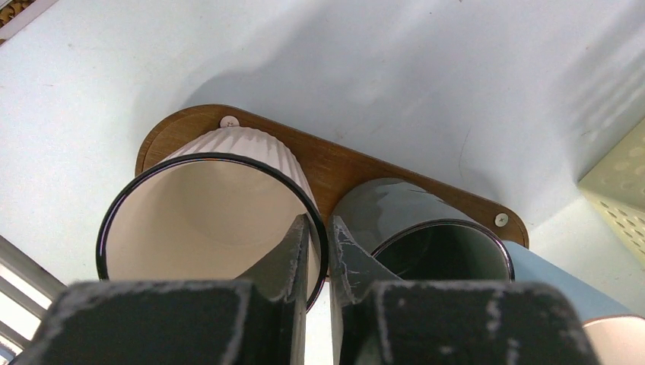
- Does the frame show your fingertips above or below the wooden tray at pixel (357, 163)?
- below
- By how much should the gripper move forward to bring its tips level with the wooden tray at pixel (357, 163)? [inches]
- 3.0 in
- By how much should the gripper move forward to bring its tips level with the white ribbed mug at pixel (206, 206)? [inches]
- 1.7 in
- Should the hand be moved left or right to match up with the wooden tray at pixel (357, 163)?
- right
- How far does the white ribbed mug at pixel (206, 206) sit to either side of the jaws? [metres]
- left by 0.075 m
